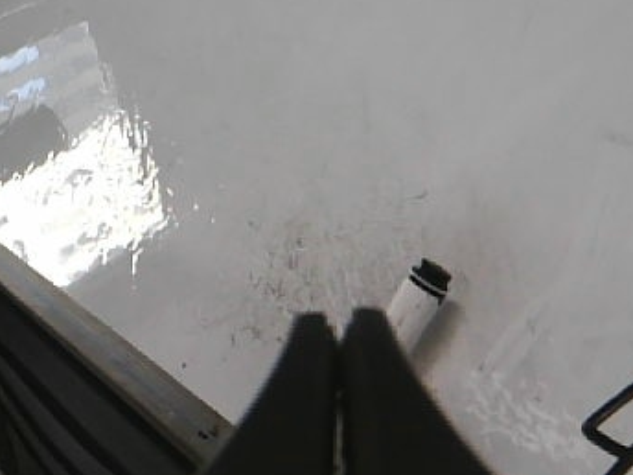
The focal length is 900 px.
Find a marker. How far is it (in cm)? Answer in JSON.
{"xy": [416, 302], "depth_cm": 34.8}
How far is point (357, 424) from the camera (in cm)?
8.4
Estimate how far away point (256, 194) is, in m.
0.446
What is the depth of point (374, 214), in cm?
38.6
